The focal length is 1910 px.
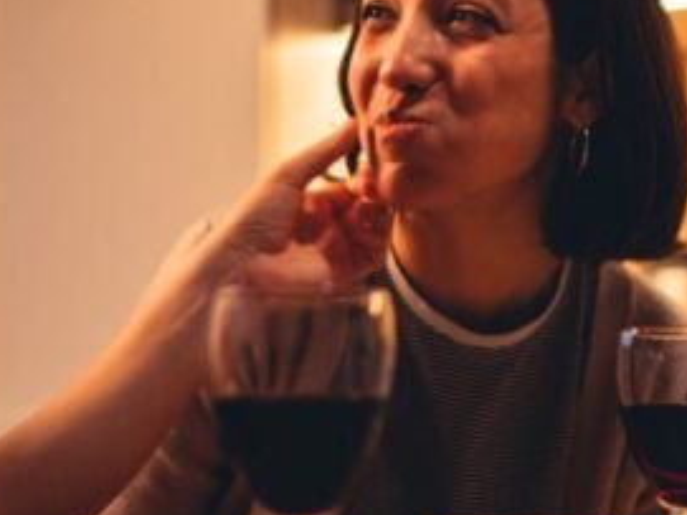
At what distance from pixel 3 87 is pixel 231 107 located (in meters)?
0.45

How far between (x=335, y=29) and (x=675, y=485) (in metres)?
2.18

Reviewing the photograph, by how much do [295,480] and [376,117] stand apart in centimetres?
96

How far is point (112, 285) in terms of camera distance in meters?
3.08

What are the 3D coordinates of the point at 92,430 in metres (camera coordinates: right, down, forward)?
(-0.17, 0.12, 1.30)

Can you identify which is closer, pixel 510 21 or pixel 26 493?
pixel 26 493

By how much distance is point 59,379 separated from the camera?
3.11 metres

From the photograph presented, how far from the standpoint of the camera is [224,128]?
302 cm

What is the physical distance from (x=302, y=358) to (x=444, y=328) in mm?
929

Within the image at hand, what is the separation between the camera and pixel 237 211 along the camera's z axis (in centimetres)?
140

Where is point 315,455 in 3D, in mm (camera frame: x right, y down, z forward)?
(-11, 79, 764)

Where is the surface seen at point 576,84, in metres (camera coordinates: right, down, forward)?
(0.22, -0.16, 1.83)

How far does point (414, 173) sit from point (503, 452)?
26cm

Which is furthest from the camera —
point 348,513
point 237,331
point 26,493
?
point 348,513

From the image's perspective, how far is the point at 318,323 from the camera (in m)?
0.78

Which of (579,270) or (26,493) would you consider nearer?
(26,493)

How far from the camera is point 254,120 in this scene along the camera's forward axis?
2.99 meters

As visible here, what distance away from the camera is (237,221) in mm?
1383

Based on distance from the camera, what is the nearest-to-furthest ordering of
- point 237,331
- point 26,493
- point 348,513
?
point 237,331 < point 26,493 < point 348,513

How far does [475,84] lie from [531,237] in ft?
0.53

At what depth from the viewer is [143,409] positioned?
1319 mm

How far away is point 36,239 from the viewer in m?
3.15
